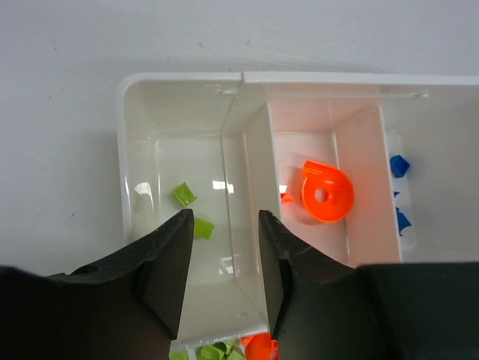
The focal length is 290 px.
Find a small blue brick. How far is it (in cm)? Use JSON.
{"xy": [398, 163], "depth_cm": 28.1}
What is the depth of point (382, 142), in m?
0.21
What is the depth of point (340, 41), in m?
0.29
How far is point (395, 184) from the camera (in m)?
0.29
